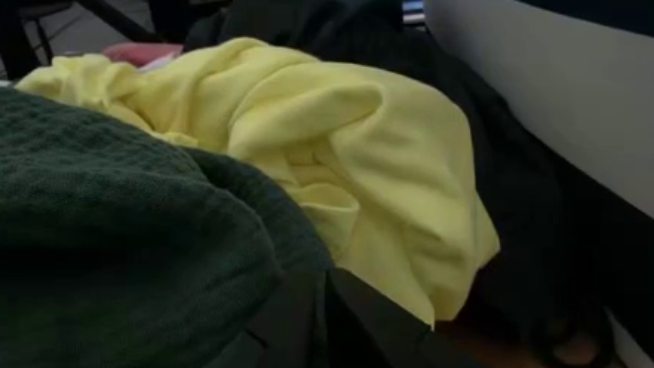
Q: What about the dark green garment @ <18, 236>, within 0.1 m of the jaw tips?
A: yes
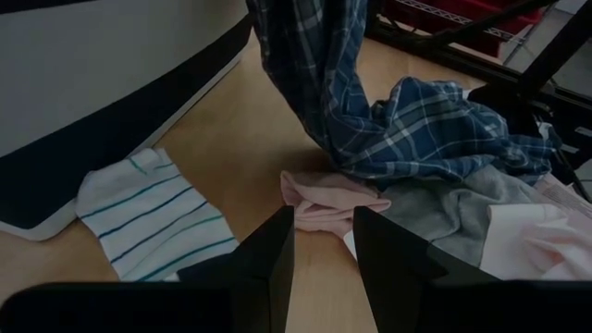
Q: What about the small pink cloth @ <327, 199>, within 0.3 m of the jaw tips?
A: yes
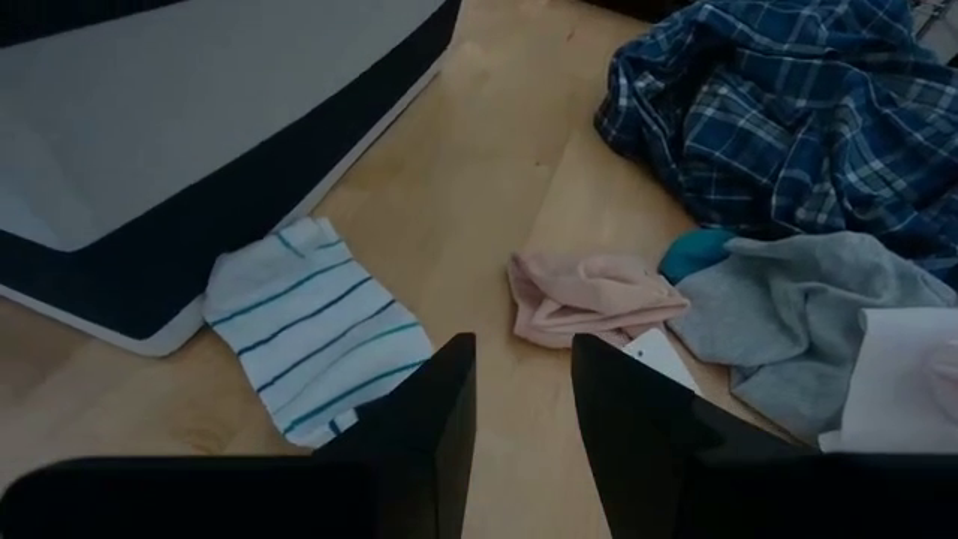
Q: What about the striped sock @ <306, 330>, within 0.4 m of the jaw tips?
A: yes
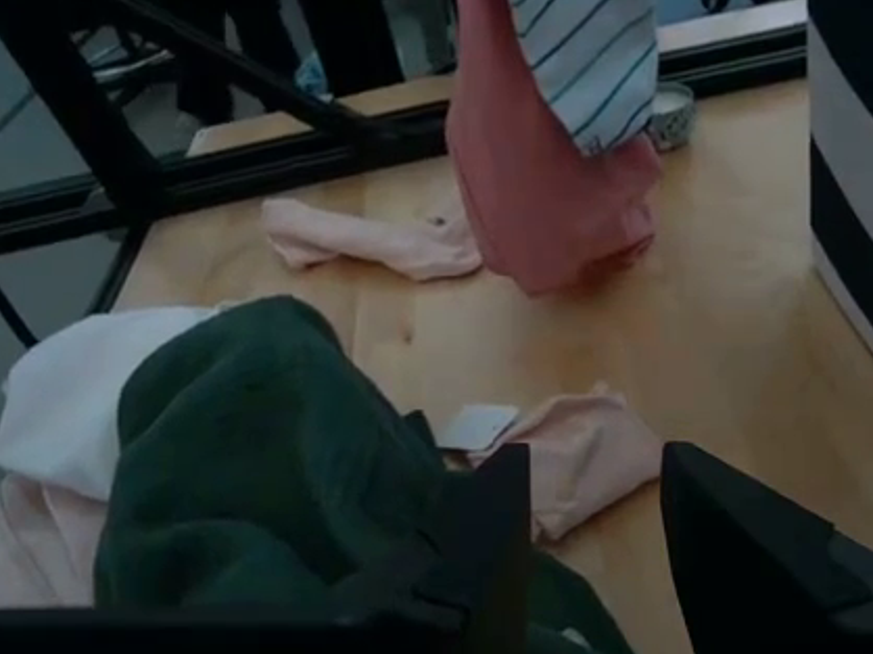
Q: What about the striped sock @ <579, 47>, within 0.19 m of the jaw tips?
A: no
